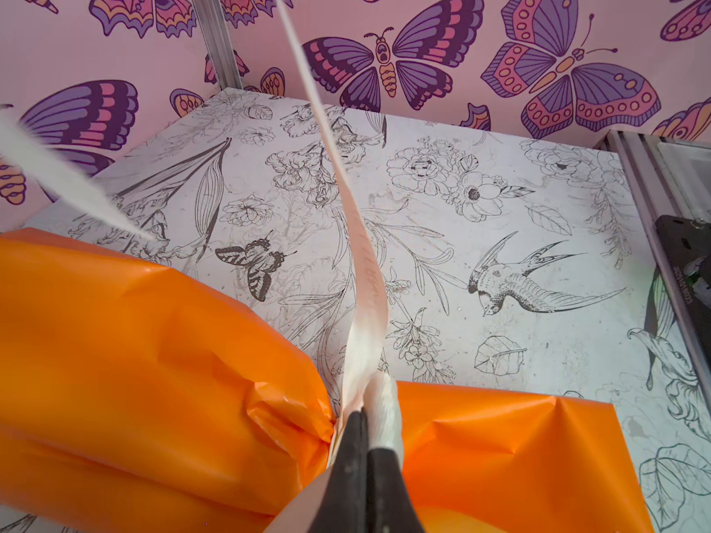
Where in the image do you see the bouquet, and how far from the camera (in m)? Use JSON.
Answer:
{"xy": [93, 345], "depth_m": 0.166}

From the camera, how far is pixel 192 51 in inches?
22.35

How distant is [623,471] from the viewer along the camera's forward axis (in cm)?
13.1

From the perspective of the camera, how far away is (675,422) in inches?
8.66

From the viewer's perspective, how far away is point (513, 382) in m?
0.24

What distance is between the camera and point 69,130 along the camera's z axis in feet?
1.39

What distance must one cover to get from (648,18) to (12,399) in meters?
0.69

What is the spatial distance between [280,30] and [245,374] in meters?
0.61

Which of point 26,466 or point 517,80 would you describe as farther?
point 517,80

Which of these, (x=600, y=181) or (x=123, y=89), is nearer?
(x=600, y=181)

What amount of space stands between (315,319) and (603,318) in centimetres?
27.0

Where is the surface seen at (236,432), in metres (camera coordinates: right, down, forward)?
(-0.062, 0.081, 0.160)

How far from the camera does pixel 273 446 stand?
0.16 m

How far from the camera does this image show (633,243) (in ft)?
1.08

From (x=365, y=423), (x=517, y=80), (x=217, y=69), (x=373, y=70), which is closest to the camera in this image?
(x=365, y=423)

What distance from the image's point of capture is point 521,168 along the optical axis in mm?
420

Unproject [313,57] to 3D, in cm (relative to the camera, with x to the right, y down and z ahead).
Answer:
(-8.0, -37.4, 56.7)

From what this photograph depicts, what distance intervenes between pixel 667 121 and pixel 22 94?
895 mm
